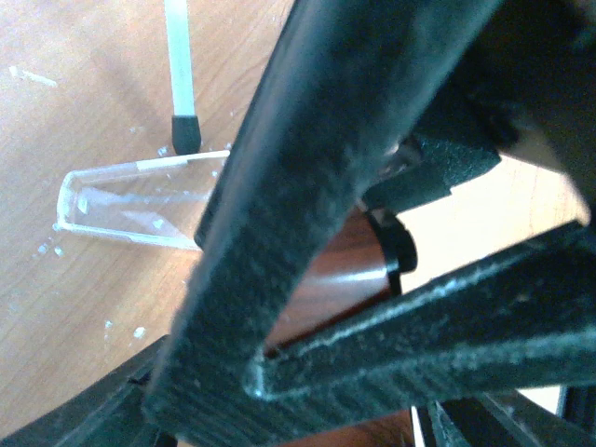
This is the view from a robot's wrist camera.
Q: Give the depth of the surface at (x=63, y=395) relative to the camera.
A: That's 7.5 in.
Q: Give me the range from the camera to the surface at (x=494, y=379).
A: It's roughly 1.9 in from the lens.
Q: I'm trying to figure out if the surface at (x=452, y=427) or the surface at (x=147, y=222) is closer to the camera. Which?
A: The surface at (x=452, y=427) is closest.
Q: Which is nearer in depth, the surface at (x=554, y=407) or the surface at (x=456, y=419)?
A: Looks like the surface at (x=456, y=419).
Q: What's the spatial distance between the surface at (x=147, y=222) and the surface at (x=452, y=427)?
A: Somewhere around 8.2 in.
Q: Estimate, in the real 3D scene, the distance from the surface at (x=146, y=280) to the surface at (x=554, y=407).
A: About 10.8 in apart.
